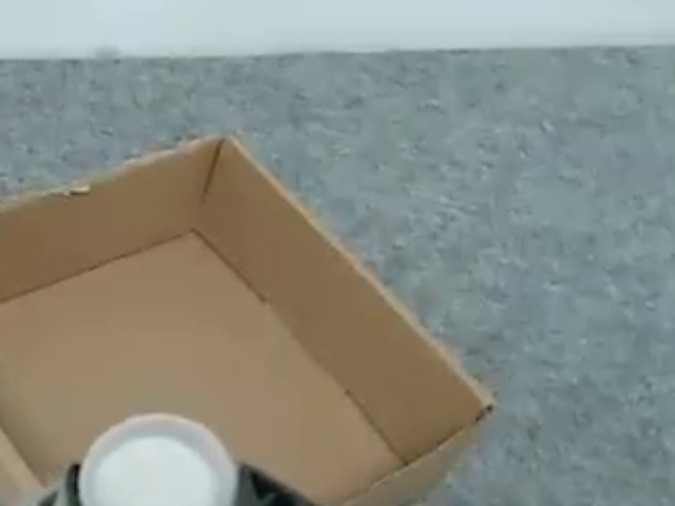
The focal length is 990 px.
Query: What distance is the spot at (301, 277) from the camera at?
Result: Approx. 36.5 cm.
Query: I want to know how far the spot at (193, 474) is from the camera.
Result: Approx. 12.2 cm.
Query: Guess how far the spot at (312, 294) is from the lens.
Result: Approx. 36.4 cm.
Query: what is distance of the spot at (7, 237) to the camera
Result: Approx. 32.6 cm.
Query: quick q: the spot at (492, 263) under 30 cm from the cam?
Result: No.
